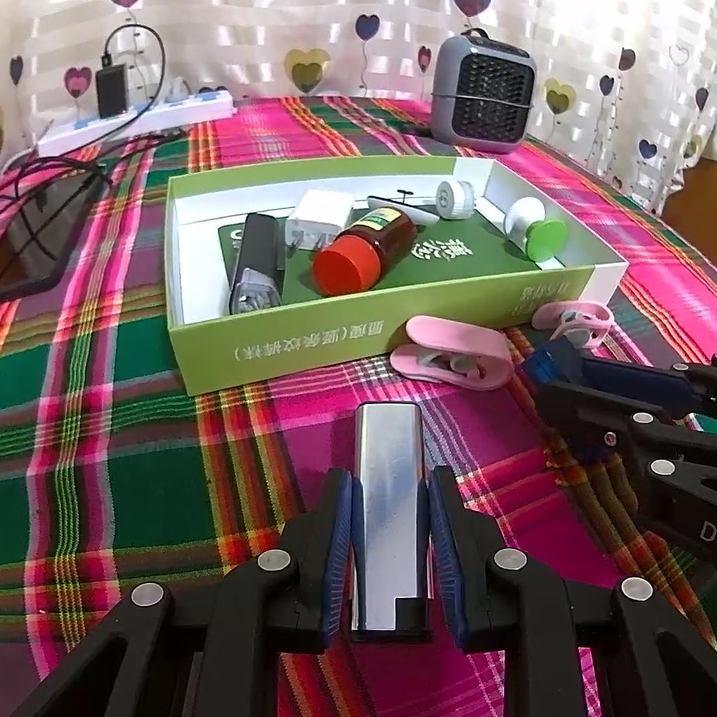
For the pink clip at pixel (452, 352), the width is 2.6 cm.
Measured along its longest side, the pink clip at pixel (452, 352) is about 4.6 cm.
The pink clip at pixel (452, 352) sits 17.2 cm from the camera.
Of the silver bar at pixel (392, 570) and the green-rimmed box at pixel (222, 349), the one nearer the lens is the silver bar.
